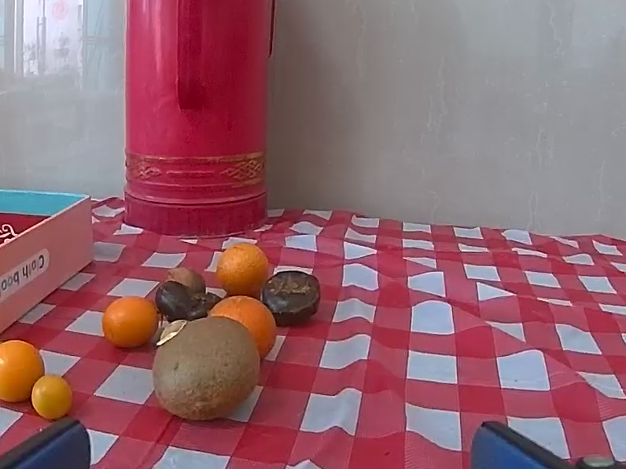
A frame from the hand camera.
**If the tall red thermos and the brown kiwi were towed in a line straight toward the camera, would the brown kiwi be in front?**
yes

**If the tall red thermos were shoved to the left across the picture, would it head toward the middle or the edge?**
the edge

**Suppose the wrist-camera picture is spun 180 degrees. Of the tall red thermos or the brown kiwi, which ends up closer to the image's bottom?**
the tall red thermos

**If the image centre were the origin and the x-axis pointed right, would the tall red thermos's x value be positive or negative?**
negative

**If the brown kiwi were pushed sideways toward the image's nearest edge, would it go right or left?**
left

**Would you be wrong to say the brown kiwi is in neither the centre nor the left of the picture?**
yes

